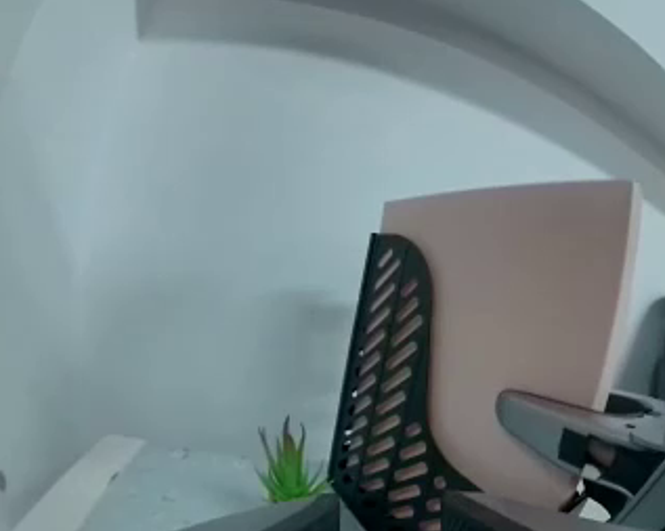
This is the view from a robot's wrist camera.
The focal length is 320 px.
Which is nearer to us in this shot, the spot at x=565, y=450 or the folder located at x=529, y=324? Reply in plain English. Looks like the spot at x=565, y=450.
How far is the spot at x=227, y=99 from where the picture was taken, in meters? Round it. Reply in plain English. 0.44 m.
How far into the scene is the holder located at x=389, y=408, counting from the camera, in meters? Round it. Reply in plain English. 0.28 m, roughly.
Depth of the spot at x=624, y=236 from the viewer, in meters? Round it. Reply in plain English. 0.14 m, roughly.
Depth to the spot at x=233, y=120, please. Use meters. Round it. Reply in plain English. About 0.44 m.
Range to the spot at x=452, y=103, in meters? Round it. Reply in plain English. I'd say 0.47 m.
